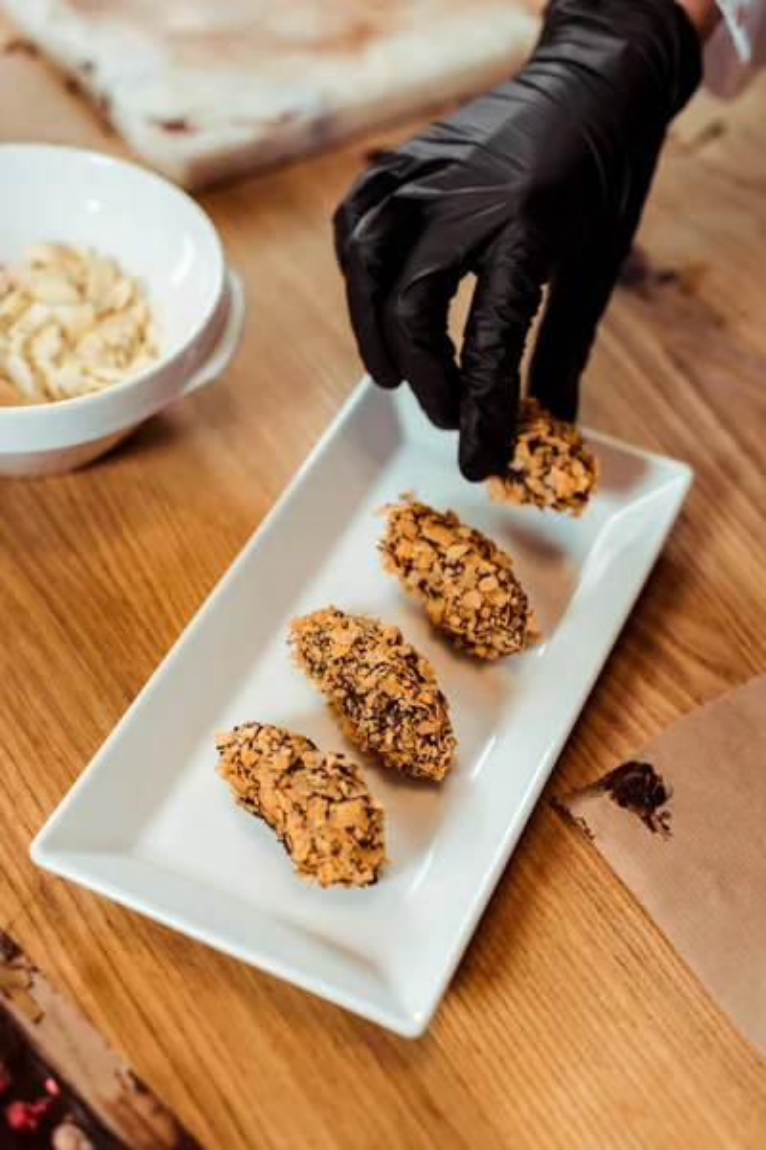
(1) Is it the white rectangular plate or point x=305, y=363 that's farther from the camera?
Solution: Point x=305, y=363, by depth.
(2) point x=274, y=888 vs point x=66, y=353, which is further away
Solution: Point x=66, y=353, it's more distant.
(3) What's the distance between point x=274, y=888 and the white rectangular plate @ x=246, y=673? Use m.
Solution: About 0.089 meters apart.
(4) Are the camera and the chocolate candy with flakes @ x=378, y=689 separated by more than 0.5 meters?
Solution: Yes.
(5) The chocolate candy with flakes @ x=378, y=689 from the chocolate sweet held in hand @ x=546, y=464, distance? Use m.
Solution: It comes to 0.119 meters.
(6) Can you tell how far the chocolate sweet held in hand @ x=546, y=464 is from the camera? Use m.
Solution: It's about 0.661 meters away.
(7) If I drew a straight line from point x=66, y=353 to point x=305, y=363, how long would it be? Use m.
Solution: The distance is about 0.119 meters.
